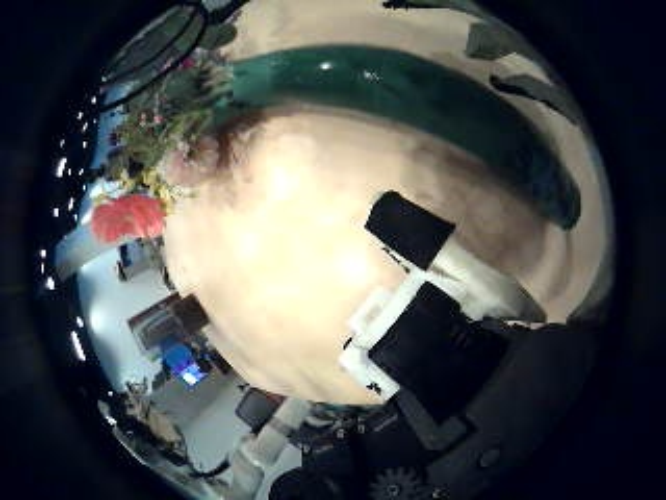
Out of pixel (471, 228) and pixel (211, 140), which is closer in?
pixel (471, 228)
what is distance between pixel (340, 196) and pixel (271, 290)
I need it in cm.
13.0
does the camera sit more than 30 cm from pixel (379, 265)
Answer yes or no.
No
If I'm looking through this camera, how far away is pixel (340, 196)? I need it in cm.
10.3
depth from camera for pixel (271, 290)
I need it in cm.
17.0
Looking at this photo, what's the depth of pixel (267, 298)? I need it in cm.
17.9
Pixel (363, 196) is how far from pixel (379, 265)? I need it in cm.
4.8
